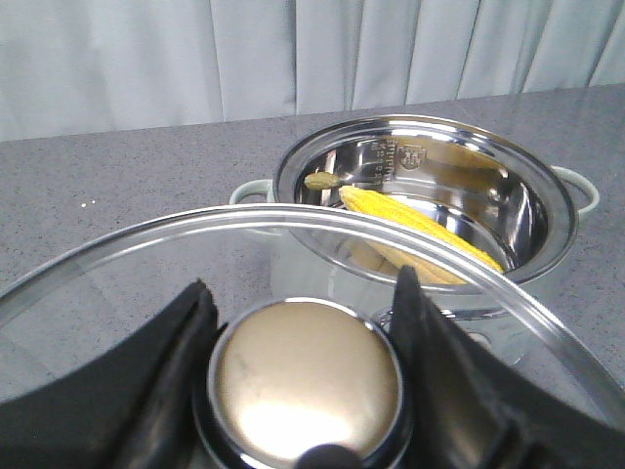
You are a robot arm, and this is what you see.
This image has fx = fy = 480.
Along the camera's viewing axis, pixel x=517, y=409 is 71 mm out.
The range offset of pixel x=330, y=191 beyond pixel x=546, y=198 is 78 mm.
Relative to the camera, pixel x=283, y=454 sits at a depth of 82 mm.
